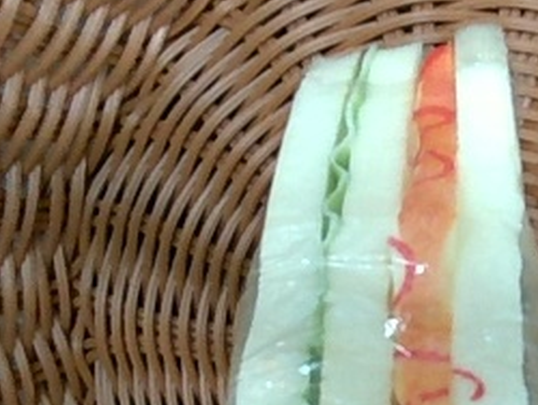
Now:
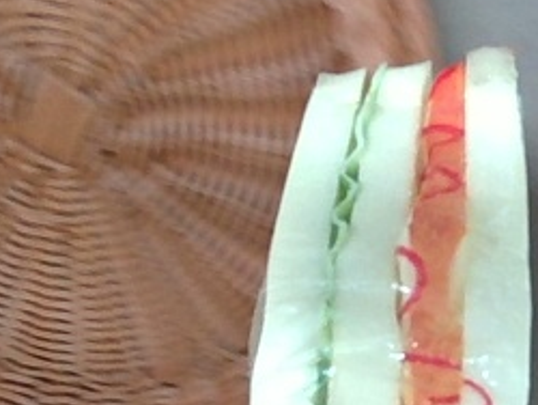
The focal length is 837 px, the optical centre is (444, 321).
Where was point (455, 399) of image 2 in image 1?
moved
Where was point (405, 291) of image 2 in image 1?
moved
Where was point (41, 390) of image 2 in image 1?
out of view
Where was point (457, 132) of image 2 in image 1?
moved
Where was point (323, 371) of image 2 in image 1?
moved
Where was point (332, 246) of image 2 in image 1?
moved
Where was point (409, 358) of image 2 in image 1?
moved
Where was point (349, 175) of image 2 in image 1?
moved
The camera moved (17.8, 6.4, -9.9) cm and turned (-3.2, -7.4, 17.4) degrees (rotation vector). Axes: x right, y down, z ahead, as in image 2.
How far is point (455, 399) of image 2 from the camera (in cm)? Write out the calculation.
In image 1: it moved, so can't triangulate
Depth by eye ≈ 14.0 cm
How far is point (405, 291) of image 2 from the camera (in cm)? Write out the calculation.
In image 1: it moved, so can't triangulate
Depth by eye ≈ 14.9 cm
